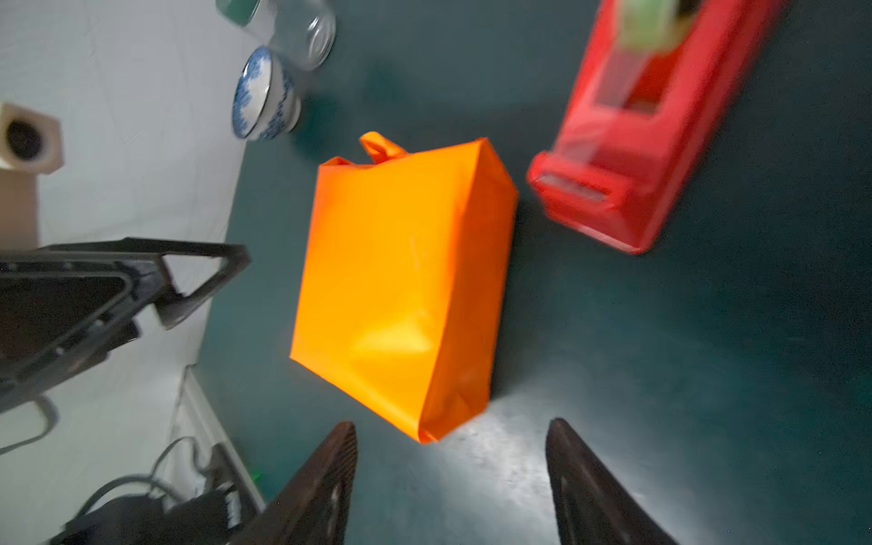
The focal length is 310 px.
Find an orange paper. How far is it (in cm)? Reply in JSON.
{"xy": [413, 218], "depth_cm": 17.7}
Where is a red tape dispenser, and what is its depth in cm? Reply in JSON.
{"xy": [649, 101], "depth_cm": 13.7}
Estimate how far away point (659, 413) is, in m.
0.160
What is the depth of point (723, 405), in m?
0.146
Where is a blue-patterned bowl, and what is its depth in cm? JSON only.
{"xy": [261, 126], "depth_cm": 39.7}
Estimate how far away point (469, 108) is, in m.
0.262
